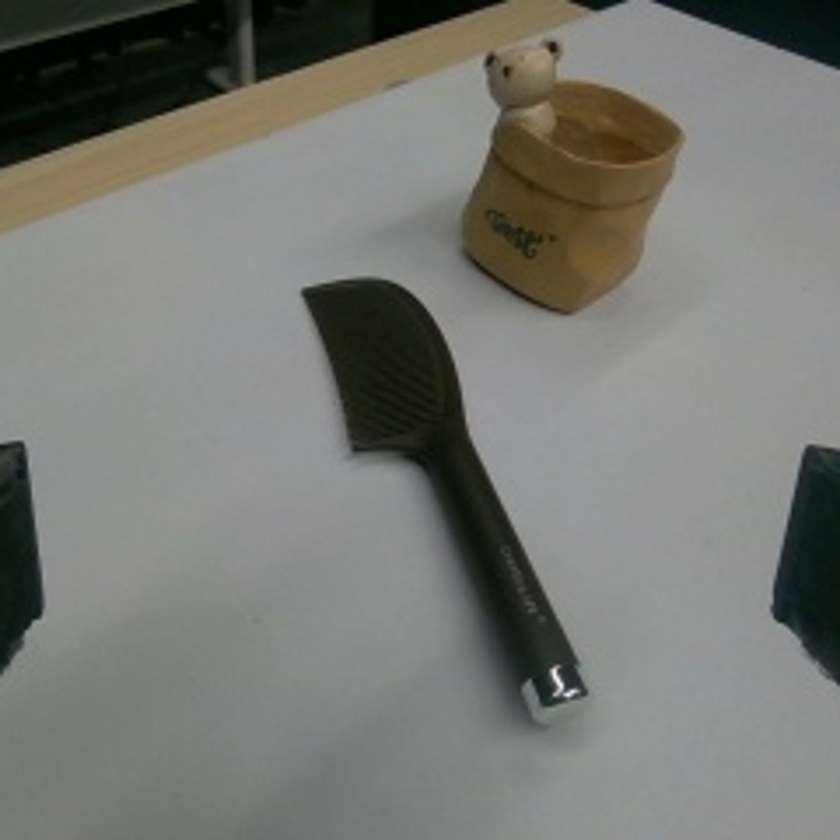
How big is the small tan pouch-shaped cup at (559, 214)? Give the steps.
Real span: about 10.0 cm
Opposite edges: (529, 295), (607, 89)
Span in pixels = sqrt((607 - 529)^2 + (295 - 89)^2) = 220 px
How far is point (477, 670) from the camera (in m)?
0.241
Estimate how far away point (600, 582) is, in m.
0.263
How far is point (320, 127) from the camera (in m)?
0.468
